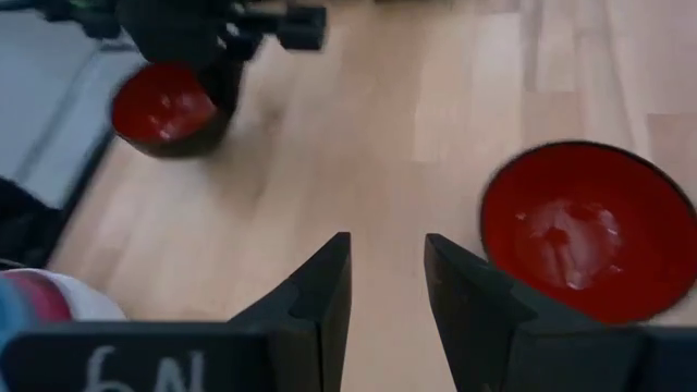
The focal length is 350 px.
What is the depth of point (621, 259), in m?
0.219
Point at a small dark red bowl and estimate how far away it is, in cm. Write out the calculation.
Pixel: (168, 119)
Opposite edges: (133, 74), (198, 155)
Span in the image = √((198 - 133)² + (155 - 74)²) = 104 px
True span ≈ 11.0 cm
Depth = focal length · true span / span in the image = 350 · 11.0 / 104 = 37.0 cm
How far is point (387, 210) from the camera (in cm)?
31.3
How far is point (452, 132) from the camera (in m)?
0.333
